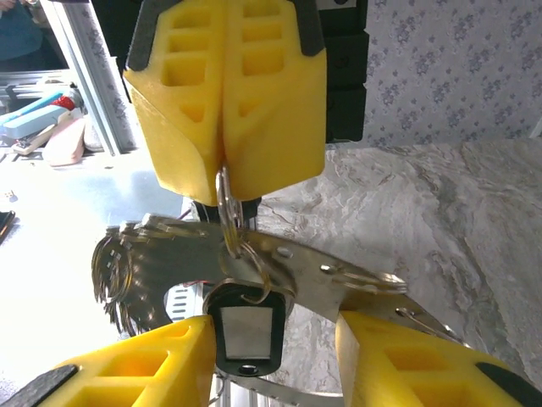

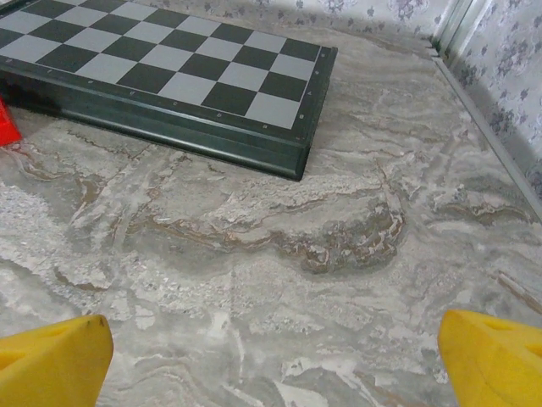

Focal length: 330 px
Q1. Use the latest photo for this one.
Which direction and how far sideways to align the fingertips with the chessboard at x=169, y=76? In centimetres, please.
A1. 9.4 to the left

